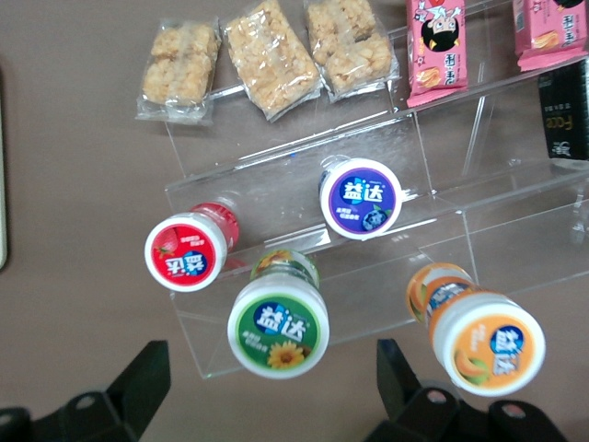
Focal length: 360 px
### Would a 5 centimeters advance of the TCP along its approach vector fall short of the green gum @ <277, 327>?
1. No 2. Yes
1

